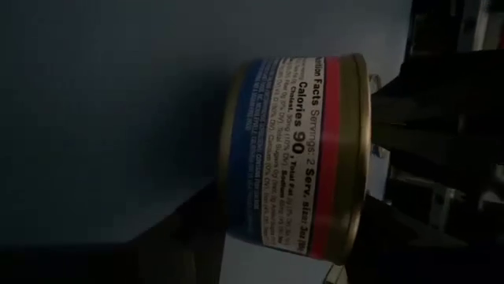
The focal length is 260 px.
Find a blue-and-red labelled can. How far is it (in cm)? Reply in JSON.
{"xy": [296, 133], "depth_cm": 7.5}
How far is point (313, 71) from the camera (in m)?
0.084
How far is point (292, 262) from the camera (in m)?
0.246
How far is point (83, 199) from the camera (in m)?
0.086
